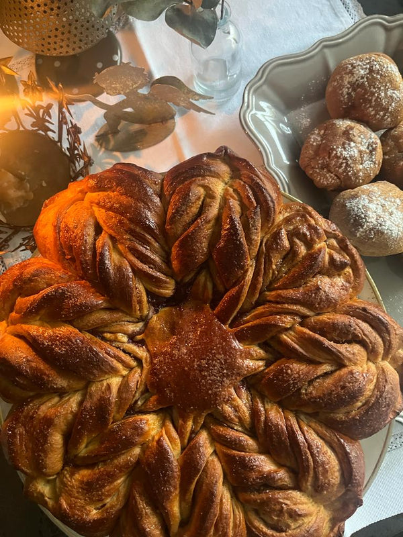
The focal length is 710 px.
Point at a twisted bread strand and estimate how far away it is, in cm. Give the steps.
Position in the image: (111, 235)
Endpoints: (72, 184), (162, 295)
Apparent size = √((162 − 72)² + (295 − 184)²) = 143 px
Real size ≈ 10.2 cm
Depth = focal length × real size ÷ apparent size = 710 × 10.2 ÷ 143 = 50.6 cm
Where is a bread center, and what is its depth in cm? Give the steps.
Position in the image: (195, 358)
Endpoints: (148, 323), (233, 385)
Apparent size = √((233 − 148)² + (385 − 323)²) = 105 px
Real size ≈ 7.4 cm
Depth = focal length × real size ÷ apparent size = 710 × 7.4 ÷ 105 = 50.0 cm
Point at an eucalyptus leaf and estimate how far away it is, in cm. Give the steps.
Position in the image: (134, 135)
Endpoints: (97, 141), (173, 129)
Apparent size = √((173 − 97)² + (141 − 129)²) = 77 px
Real size ≈ 7.7 cm
Depth = focal length × real size ÷ apparent size = 710 × 7.7 ÷ 77 = 71.0 cm
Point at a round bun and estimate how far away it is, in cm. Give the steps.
Position in the image: (341, 155)
Endpoints: (299, 158), (381, 152)
Apparent size = √((381 − 299)² + (158 − 152)²) = 82 px
Real size ≈ 7.6 cm
Depth = focal length × real size ÷ apparent size = 710 × 7.6 ÷ 82 = 65.8 cm
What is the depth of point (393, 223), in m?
0.628
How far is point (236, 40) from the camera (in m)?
0.740
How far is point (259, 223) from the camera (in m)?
0.505
